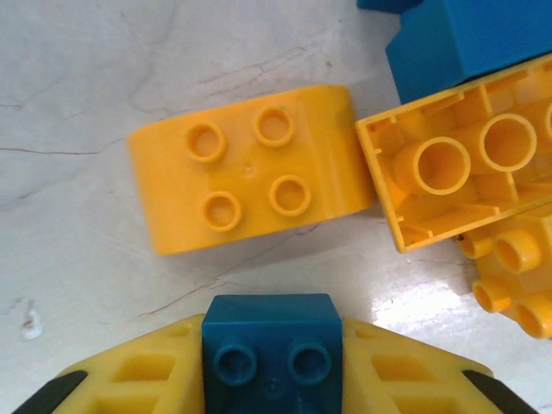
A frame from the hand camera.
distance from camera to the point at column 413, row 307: 4 inches.
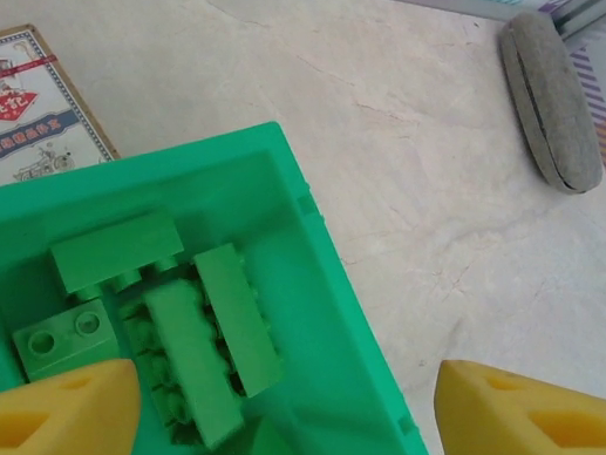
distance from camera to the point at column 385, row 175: 12 inches.
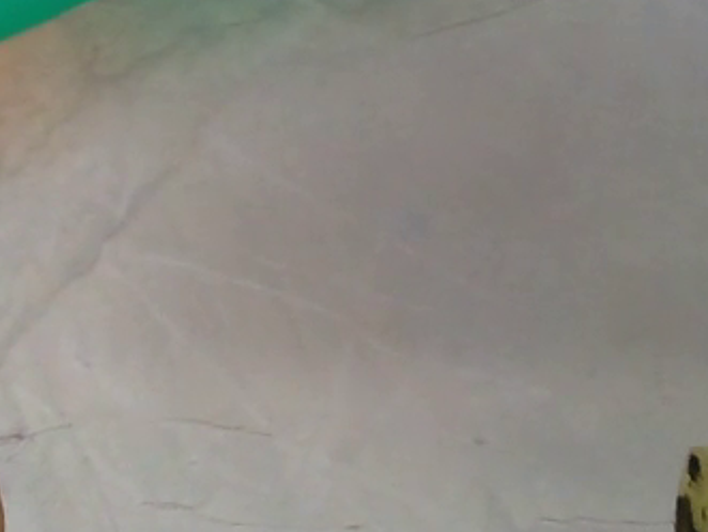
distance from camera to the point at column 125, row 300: 7 inches.
